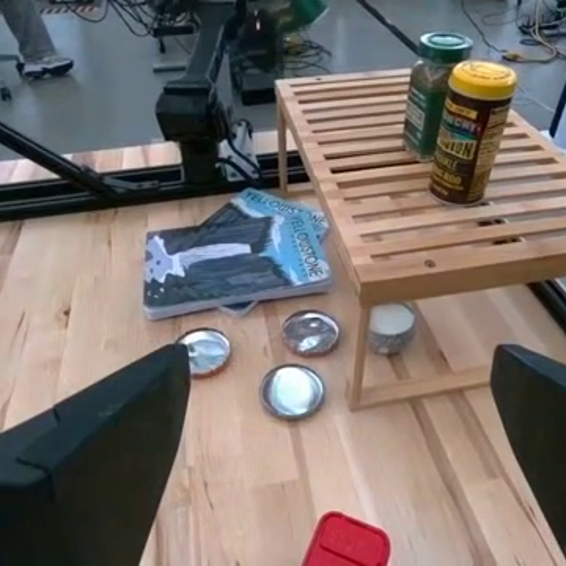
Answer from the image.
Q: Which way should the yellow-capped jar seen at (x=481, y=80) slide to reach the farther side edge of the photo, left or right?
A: Left.
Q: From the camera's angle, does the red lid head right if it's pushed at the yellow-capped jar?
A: Yes.
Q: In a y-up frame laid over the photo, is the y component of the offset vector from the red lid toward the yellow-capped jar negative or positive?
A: Positive.
